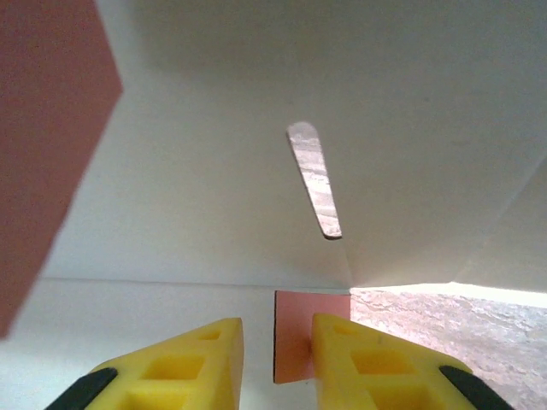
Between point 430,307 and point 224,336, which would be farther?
point 430,307

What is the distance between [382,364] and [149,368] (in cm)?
4.9

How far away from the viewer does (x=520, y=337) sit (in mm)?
154

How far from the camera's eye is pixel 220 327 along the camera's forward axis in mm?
83

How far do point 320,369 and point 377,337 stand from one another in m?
0.02

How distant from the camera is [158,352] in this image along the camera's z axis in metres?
0.07

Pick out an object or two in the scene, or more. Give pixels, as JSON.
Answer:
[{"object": "slit", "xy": [314, 179]}]

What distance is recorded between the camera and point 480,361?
0.538 ft

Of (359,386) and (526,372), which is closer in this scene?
(359,386)

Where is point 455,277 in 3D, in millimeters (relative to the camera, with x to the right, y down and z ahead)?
(91, 36, 168)

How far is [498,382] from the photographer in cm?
16.0

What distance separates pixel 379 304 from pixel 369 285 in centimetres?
1.2

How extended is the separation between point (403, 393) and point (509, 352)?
0.14m

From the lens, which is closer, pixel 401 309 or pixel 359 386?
pixel 359 386

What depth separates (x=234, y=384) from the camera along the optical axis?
0.08m

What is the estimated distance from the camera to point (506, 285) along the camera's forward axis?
6.12 inches

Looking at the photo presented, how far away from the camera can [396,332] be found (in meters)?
0.19

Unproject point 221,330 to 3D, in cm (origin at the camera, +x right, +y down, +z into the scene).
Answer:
(-1.3, 3.1, 8.2)
